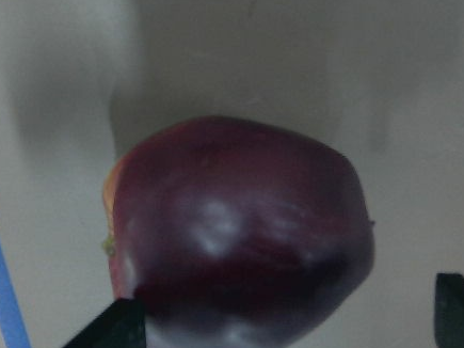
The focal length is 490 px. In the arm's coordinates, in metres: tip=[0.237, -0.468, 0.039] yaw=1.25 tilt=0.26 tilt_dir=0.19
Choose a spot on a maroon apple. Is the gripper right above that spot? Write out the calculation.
Maroon apple: at (241, 239)
Spot straight below the gripper: (281, 286)
Error right in the image: about -0.014 m
Error up in the image: about 0.029 m
Image right, in the arm's axes = (cos(yaw), sin(yaw)) = (cos(1.25), sin(1.25)) = (0.315, 0.949)
Image up, in the arm's axes = (-sin(yaw), cos(yaw)) = (-0.949, 0.315)
Move = error right * image right + error up * image up = -0.014 * (0.315, 0.949) + 0.029 * (-0.949, 0.315) = (-0.032, -0.004) m
Target = tip + move = (0.237, -0.468) + (-0.032, -0.004) = (0.205, -0.472) m
Distance to move = sqrt((-0.032)^2 + (-0.004)^2) = 0.032 m
Lined up (within 0.02 m)? 0.032 >= 0.02, so no
